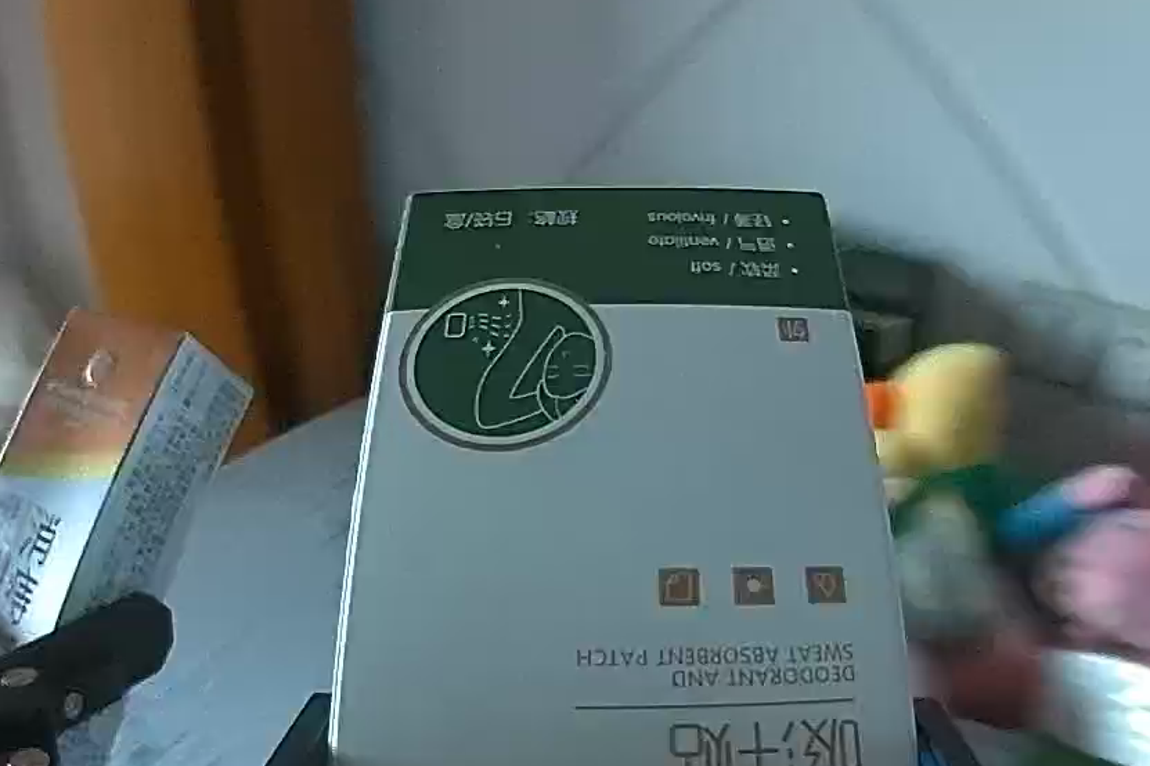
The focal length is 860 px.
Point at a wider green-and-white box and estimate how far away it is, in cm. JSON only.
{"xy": [622, 643], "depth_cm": 10.5}
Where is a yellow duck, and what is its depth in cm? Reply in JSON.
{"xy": [947, 401], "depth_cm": 50.5}
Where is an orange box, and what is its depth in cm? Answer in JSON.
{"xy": [89, 491], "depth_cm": 14.6}
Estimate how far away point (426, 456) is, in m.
0.117
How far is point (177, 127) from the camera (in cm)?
69.6
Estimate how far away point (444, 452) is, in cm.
11.7
